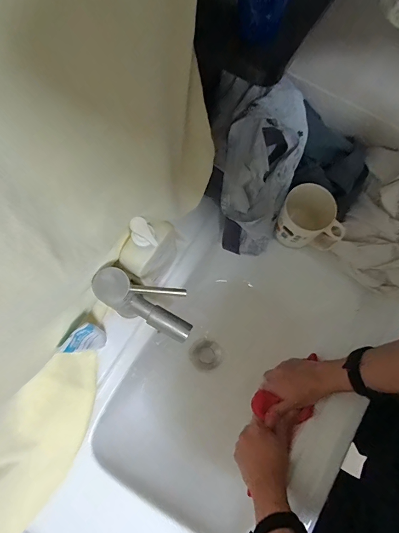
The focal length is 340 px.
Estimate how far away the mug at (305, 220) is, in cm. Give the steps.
Edges: (274, 228), (344, 228)
Physical size ≈ 11.8 cm
Size in pixels = 344 - 274 = 70 px
Depth = focal length · physical size / size in pixels = 340 · 11.8 / 70 = 57.3 cm
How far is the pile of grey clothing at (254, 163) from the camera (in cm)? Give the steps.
Edges: (262, 86), (249, 255)
Physical size ≈ 26.8 cm
Size in pixels = √((262 - 249)² + (255 - 86)²) = 169 px
Depth = focal length · physical size / size in pixels = 340 · 26.8 / 169 = 53.9 cm
